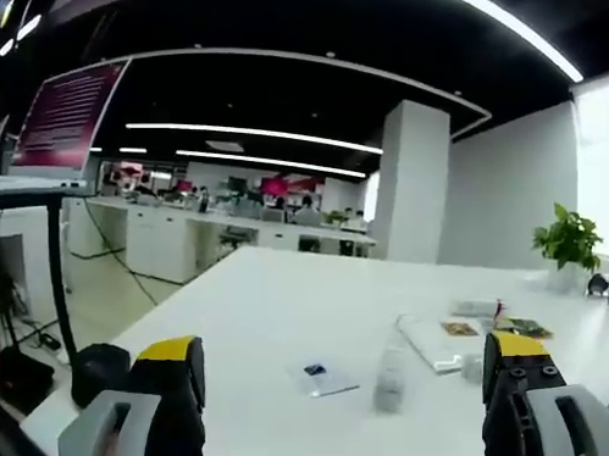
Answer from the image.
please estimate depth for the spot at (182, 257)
Approx. 257.7 centimeters.
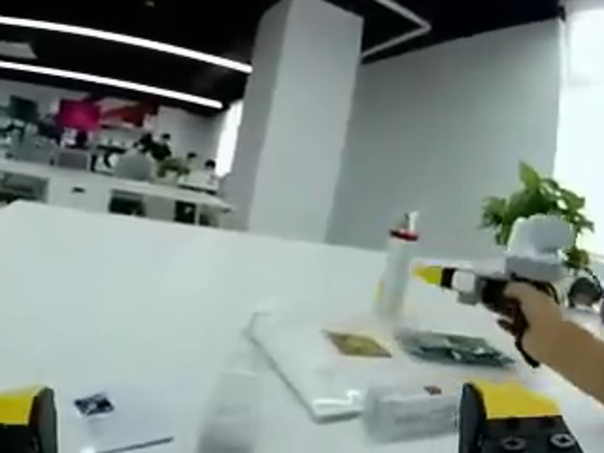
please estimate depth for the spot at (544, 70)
Approx. 236.5 centimeters.
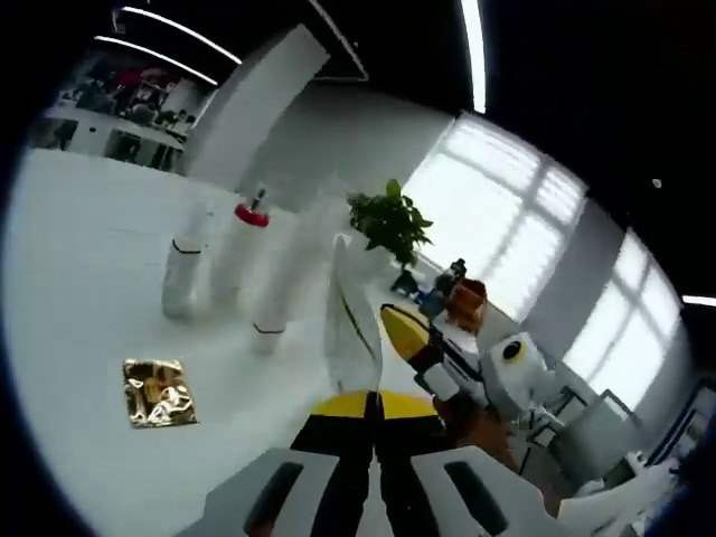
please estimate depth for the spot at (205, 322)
Approx. 22.0 centimeters.
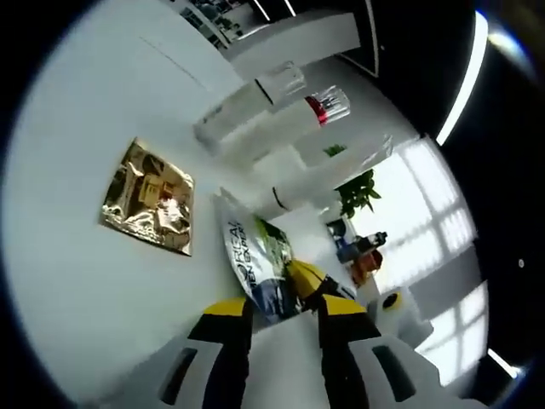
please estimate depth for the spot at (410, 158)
Approx. 198.3 centimeters.
